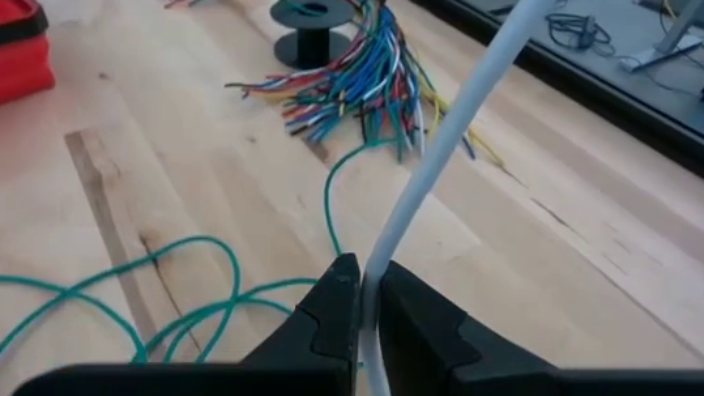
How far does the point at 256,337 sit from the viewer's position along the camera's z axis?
0.18 metres

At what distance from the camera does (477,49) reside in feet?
1.32

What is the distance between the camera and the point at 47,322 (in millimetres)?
175

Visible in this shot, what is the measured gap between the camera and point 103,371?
0.03 m

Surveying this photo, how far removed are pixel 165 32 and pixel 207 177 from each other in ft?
0.61

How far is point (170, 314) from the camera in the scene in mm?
185

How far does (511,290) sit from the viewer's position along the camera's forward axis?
0.22 meters

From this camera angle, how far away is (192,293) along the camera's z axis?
194mm

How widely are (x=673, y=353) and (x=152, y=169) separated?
28.9 cm

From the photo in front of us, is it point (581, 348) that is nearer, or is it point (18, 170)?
point (581, 348)

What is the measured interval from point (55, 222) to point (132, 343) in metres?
0.09

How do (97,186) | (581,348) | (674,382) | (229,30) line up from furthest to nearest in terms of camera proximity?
(229,30), (97,186), (581,348), (674,382)

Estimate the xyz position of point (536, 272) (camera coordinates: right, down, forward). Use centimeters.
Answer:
(9.8, 4.0, 23.0)

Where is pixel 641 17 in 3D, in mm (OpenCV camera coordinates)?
(1699, -1060, 2563)

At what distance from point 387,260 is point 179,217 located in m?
0.16

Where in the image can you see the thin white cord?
(451, 122)

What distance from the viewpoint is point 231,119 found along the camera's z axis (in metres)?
0.28

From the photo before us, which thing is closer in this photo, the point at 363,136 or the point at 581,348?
the point at 581,348
